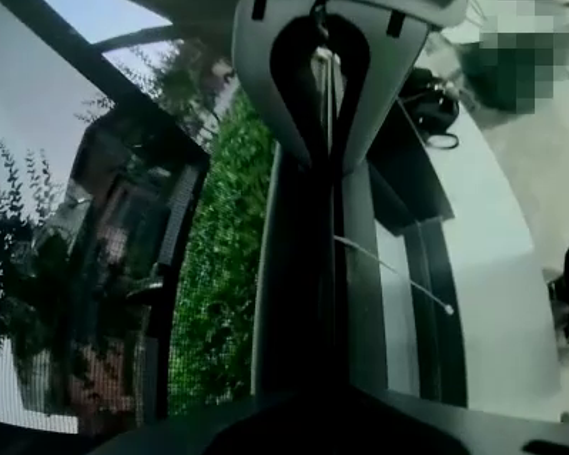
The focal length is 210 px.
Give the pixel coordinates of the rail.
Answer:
[303,238]

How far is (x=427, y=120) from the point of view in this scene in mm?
768

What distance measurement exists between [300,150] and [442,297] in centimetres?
71.6

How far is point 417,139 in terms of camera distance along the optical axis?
0.454 m

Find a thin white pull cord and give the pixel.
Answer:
(412,283)

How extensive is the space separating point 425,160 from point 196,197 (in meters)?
0.570

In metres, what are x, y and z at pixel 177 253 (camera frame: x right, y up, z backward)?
(-0.206, -0.043, -0.403)

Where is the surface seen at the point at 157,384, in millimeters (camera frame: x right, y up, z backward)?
(-225, -243, -282)

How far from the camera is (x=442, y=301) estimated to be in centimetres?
55.7

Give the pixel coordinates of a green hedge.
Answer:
[218, 264]

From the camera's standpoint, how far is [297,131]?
135 mm

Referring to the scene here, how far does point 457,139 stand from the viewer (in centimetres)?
73.3

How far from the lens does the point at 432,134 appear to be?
2.633 ft

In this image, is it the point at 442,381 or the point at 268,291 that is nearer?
the point at 268,291

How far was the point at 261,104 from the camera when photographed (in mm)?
134

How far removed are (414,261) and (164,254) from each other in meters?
0.754

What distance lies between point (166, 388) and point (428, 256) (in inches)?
32.65

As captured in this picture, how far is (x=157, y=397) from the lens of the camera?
27.1cm
